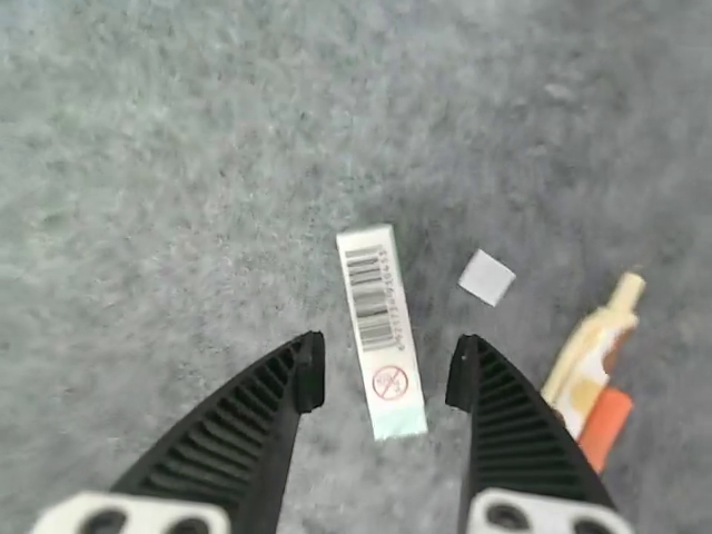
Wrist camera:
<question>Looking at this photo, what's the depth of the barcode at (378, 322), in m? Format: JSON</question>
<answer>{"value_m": 0.139}</answer>
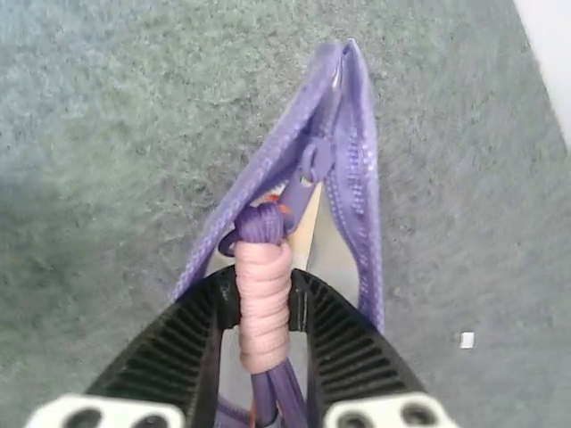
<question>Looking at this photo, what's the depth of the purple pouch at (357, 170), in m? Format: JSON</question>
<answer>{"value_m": 0.111}</answer>
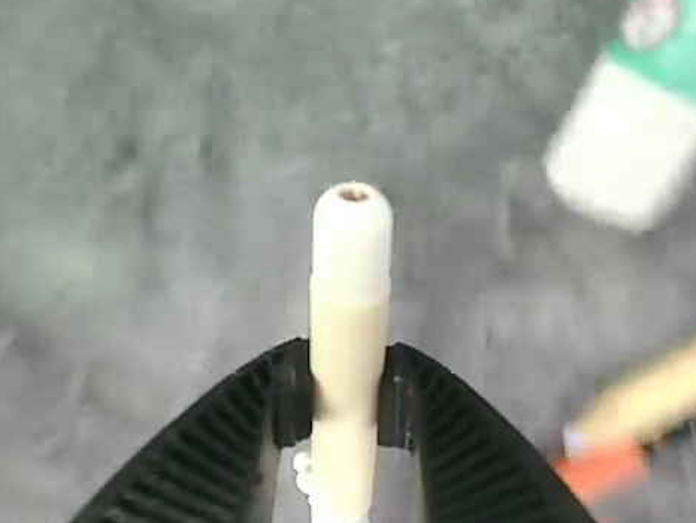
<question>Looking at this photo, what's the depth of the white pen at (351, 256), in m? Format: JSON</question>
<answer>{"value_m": 0.107}</answer>
